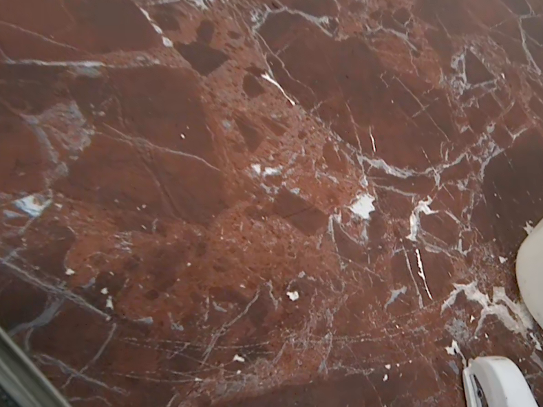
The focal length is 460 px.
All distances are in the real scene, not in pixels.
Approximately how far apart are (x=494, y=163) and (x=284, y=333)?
23.9 cm

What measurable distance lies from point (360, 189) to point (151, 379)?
0.526ft

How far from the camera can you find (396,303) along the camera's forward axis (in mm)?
266

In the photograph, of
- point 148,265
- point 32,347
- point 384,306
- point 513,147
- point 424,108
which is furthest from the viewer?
point 513,147

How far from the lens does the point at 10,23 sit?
26.2 cm

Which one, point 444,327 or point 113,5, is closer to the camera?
point 444,327

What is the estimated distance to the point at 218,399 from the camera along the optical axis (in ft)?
0.695

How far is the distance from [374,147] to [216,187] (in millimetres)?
119

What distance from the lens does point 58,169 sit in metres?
0.236

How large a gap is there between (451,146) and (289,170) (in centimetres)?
15.0

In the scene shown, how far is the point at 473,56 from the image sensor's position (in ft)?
1.389

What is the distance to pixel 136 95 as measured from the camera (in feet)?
0.882

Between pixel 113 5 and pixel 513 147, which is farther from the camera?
pixel 513 147

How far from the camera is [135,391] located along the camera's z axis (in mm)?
203

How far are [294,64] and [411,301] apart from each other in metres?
0.170

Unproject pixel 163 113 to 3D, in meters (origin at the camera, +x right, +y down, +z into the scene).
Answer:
(-0.055, -0.045, 0.270)

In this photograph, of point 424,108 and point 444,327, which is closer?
point 444,327

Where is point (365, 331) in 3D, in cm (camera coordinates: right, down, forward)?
(5.4, 6.7, 25.1)

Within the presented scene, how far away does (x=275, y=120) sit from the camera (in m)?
0.296

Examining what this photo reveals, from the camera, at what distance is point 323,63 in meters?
0.337

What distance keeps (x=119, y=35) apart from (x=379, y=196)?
0.577ft

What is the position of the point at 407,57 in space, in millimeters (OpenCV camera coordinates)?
(117, -116, 380)

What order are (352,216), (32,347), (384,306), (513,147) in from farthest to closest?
1. (513,147)
2. (352,216)
3. (384,306)
4. (32,347)
